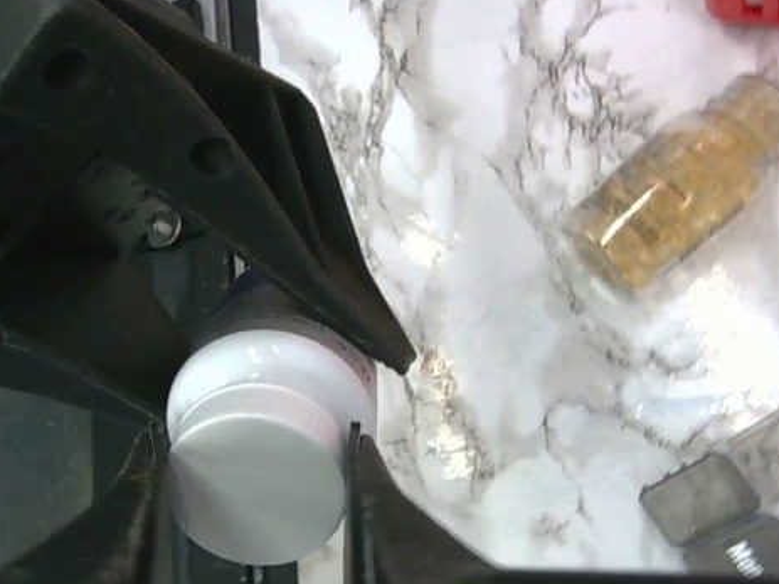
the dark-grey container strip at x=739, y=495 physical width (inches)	1.1
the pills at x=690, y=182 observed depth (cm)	27.2
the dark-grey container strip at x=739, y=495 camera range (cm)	28.2
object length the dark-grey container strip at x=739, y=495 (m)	0.041
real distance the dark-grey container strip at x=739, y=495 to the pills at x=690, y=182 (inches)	5.3
